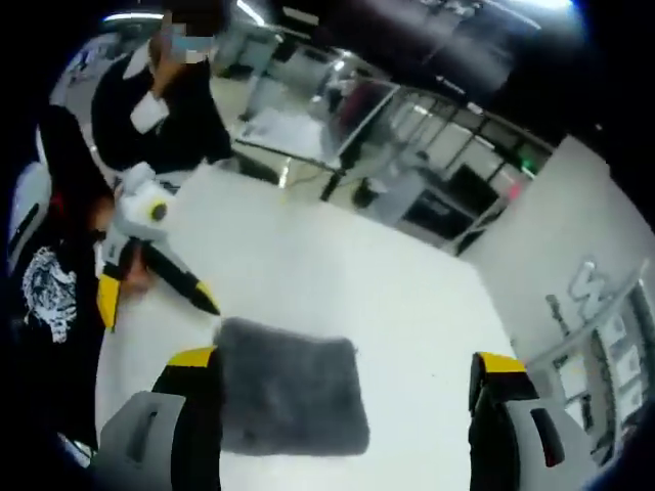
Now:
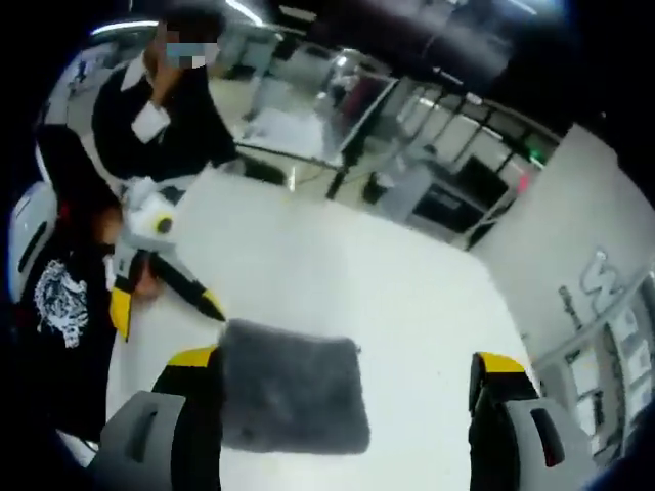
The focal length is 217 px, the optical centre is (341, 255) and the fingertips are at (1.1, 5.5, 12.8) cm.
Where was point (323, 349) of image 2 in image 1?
[323, 349]
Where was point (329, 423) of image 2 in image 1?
[329, 425]
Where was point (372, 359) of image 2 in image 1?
[370, 361]
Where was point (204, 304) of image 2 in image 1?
[197, 296]
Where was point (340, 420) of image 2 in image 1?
[341, 421]
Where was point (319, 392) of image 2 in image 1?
[319, 393]
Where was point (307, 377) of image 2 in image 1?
[307, 378]
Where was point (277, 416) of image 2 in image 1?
[278, 417]
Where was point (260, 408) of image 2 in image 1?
[260, 409]
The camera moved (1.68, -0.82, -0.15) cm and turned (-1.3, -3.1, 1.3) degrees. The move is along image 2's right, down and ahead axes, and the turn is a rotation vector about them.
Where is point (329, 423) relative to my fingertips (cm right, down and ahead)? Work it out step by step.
Match in image 1: (329, 425)
Lens distortion: too large to triangulate
Depth: about 19.8 cm
Right of the camera: about -1.5 cm
Down from the camera: about 19.7 cm
From the fingertips = (right, down, depth) - fingertips = (-1.5, 19.7, 19.8) - (1.1, 5.5, 12.8) = (-2.6, 14.2, 7.0) cm
Between the fingers? no
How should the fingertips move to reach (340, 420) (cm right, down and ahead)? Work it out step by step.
Match in image 1: (341, 421)
Lens distortion: too large to triangulate
Depth: about 20.4 cm
Right of the camera: about -0.2 cm
Down from the camera: about 19.7 cm
From the fingertips = (right, down, depth) - fingertips = (-0.2, 19.7, 20.4) - (1.1, 5.5, 12.8) = (-1.3, 14.2, 7.6) cm
Between the fingers? no
